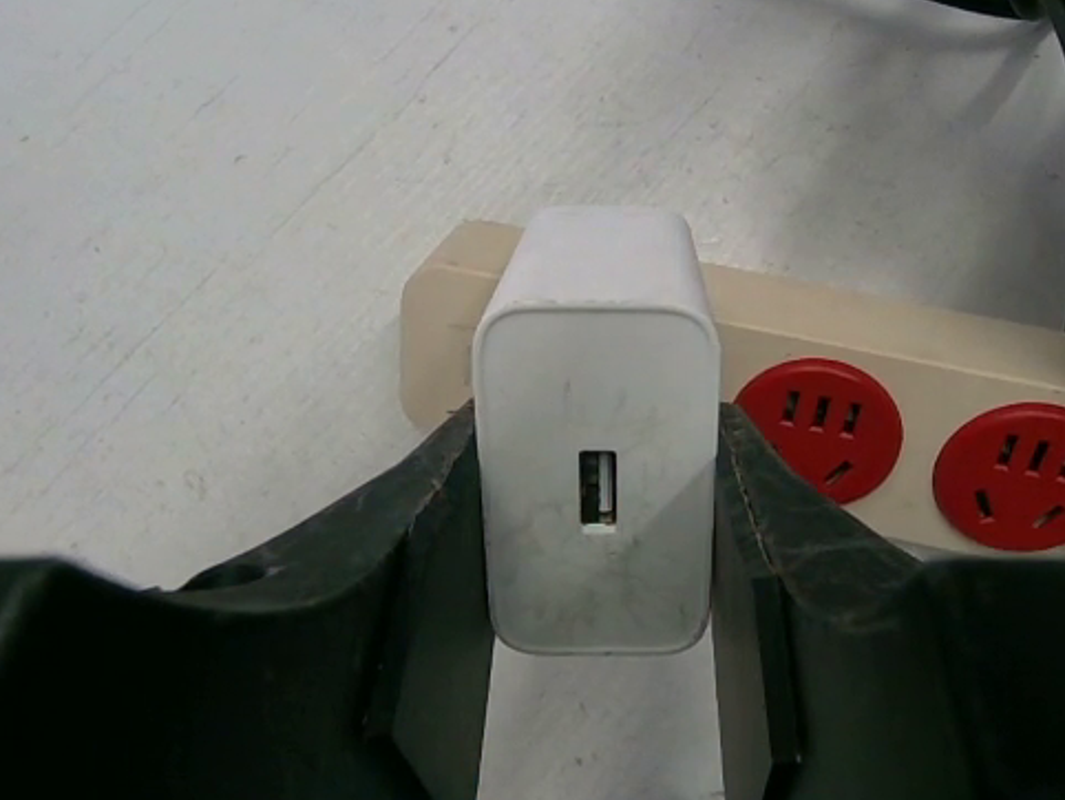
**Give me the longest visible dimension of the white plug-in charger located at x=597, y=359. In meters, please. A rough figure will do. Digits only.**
0.07

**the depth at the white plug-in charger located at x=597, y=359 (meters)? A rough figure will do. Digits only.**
0.12

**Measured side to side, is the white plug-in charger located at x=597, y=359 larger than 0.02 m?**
yep

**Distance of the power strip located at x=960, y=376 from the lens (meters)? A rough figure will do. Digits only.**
0.18

